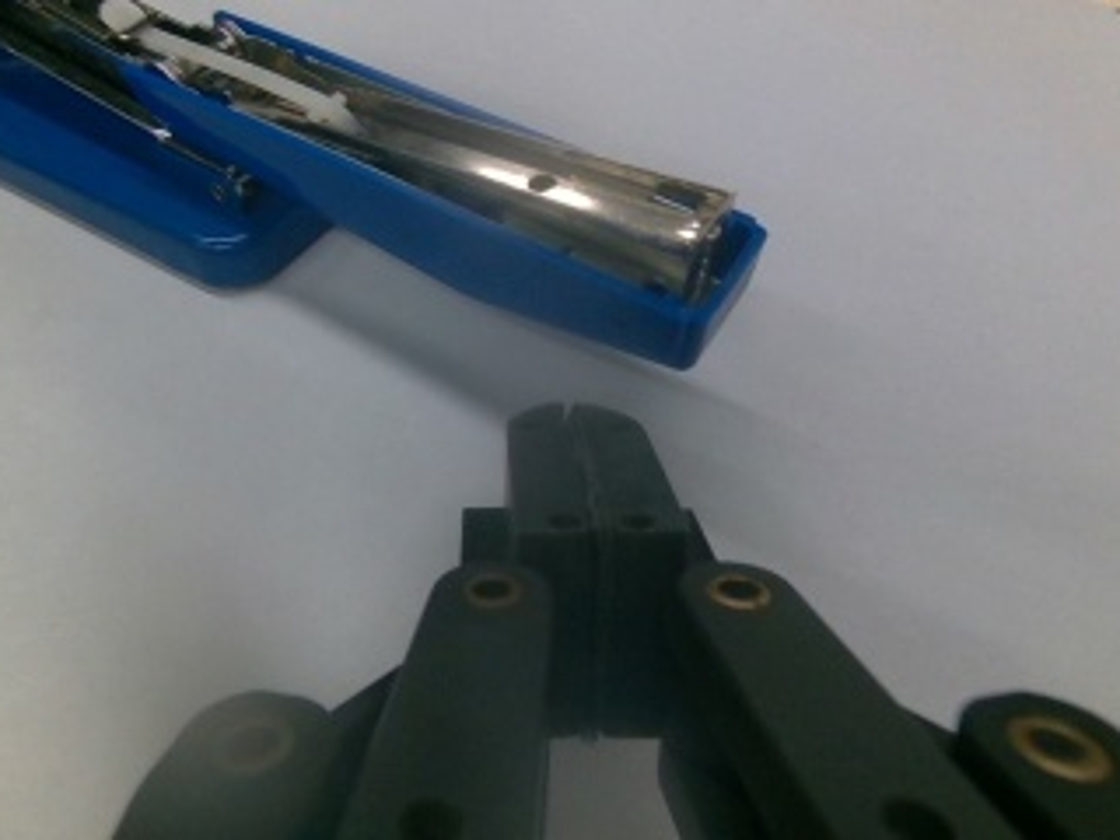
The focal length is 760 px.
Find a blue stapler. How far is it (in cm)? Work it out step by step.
Pixel: (204, 134)
Opposite edges: (250, 281), (331, 54)
Size in the image = √((331 − 250)² + (281 − 54)²) = 241 px
Actual size ≈ 4.4 cm
Distance from the camera = focal length × actual size / size in the image = 760 × 4.4 / 241 = 13.9 cm
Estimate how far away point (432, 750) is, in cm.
5.0
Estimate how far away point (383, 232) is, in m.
0.125
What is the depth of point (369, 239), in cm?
12.9
